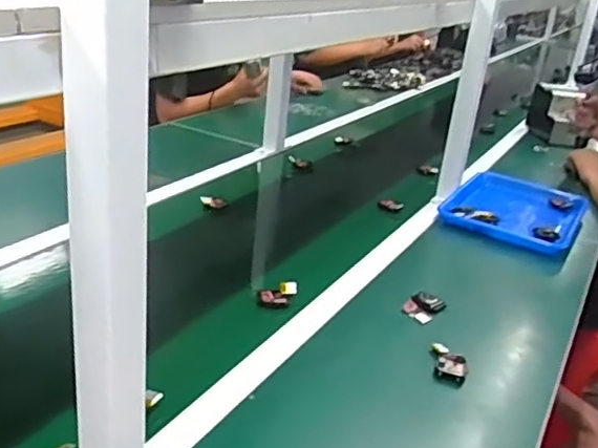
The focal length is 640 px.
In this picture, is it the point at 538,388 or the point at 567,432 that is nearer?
the point at 538,388

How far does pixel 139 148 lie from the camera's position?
44.3 centimetres

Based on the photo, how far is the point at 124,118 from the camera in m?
0.418

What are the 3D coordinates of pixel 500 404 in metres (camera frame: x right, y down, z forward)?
(0.225, 0.201, 0.711)

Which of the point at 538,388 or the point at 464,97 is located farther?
the point at 464,97

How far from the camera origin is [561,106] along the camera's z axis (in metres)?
1.667

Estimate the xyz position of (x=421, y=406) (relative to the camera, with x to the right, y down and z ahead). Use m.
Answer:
(0.134, 0.200, 0.701)

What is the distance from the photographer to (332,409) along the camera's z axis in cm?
67.9

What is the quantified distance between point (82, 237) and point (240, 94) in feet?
4.210

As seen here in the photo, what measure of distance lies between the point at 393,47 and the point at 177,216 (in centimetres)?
166.5

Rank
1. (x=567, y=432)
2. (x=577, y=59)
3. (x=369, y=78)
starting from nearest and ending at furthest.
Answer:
(x=567, y=432) → (x=369, y=78) → (x=577, y=59)

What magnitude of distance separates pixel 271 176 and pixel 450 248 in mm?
502

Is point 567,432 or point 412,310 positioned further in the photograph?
point 567,432

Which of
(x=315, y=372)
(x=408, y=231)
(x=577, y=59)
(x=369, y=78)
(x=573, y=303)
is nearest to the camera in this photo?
(x=315, y=372)

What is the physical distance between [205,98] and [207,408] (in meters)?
1.157

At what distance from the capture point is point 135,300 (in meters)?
0.491

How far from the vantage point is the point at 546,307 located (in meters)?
1.014

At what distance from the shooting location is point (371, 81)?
2.118m

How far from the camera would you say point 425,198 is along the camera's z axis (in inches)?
52.27

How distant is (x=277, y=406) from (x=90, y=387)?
0.778 ft

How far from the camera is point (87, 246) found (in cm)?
45.4

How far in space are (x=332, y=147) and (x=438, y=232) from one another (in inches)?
17.84

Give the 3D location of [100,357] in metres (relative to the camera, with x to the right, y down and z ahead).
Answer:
(-0.153, 0.102, 0.490)
